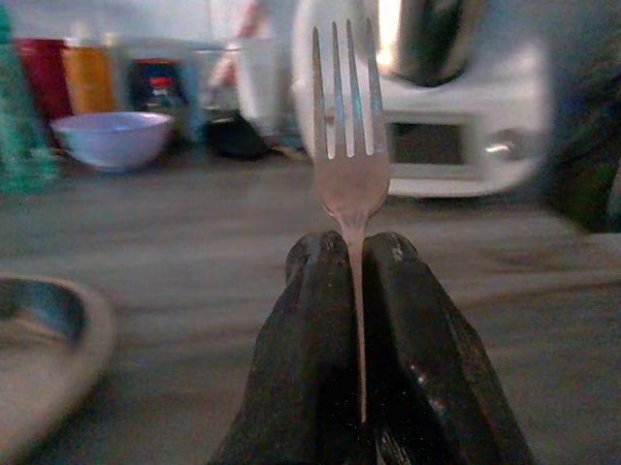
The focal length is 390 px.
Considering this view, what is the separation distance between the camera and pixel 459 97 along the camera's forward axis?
42.3 cm

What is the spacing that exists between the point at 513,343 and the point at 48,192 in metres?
0.47

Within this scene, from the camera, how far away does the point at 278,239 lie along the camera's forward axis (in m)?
0.33

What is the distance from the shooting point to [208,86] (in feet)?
1.96

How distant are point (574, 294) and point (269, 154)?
0.44 metres

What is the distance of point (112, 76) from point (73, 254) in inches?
14.57

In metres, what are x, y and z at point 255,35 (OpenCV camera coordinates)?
(-0.081, -0.289, 0.578)

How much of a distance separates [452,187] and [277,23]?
1.295ft

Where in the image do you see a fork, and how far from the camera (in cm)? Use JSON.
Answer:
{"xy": [351, 182], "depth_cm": 11.2}

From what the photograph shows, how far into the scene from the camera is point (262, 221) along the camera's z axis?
365 mm

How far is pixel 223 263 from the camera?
0.952 ft

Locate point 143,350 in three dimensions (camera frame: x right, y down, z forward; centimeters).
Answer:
(-8.8, 6.4, 20.3)

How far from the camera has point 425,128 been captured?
414mm

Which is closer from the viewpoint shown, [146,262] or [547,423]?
[547,423]

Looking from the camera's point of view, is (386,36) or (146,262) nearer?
(146,262)

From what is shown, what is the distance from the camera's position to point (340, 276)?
2.90 inches

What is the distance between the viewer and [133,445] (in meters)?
0.15

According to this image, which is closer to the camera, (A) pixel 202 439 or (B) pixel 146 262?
(A) pixel 202 439
